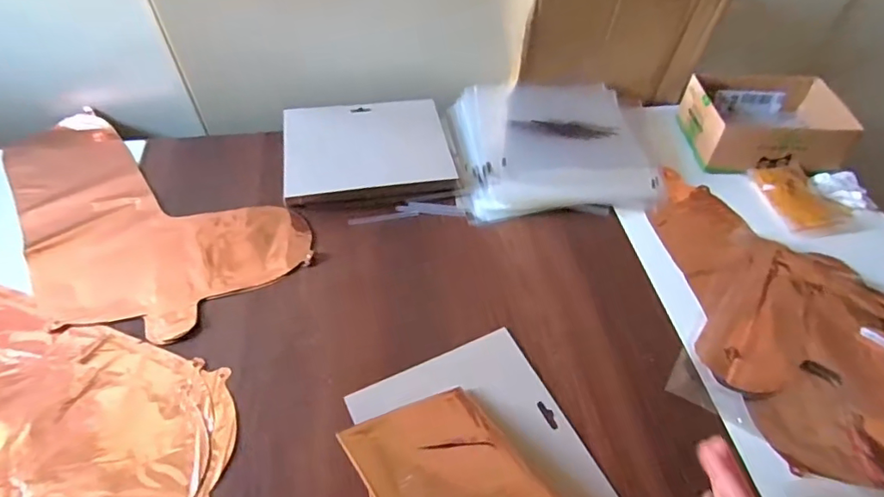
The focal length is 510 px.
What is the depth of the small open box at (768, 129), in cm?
69.0
